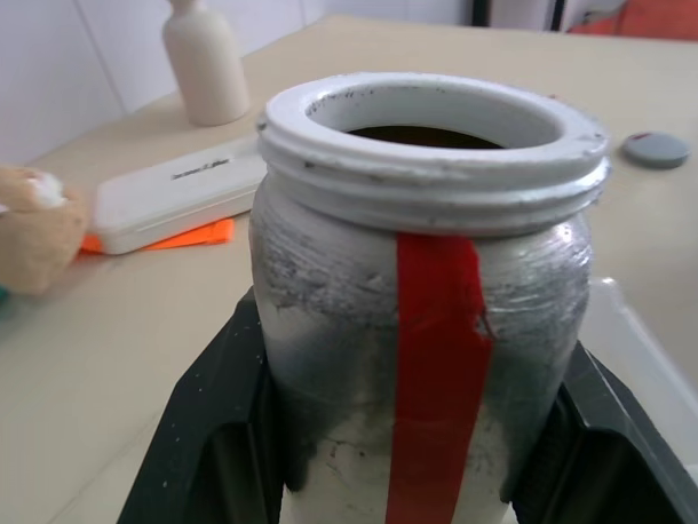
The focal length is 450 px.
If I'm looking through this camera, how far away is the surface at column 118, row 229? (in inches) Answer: 13.4 inches
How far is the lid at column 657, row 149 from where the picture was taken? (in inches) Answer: 14.8 inches
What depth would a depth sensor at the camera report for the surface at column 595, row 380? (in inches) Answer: 2.5 inches
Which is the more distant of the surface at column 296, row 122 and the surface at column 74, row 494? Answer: the surface at column 74, row 494
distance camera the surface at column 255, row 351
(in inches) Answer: 2.6 inches
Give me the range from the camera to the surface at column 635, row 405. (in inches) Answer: 2.4 inches
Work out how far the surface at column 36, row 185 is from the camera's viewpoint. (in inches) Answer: 11.2 inches
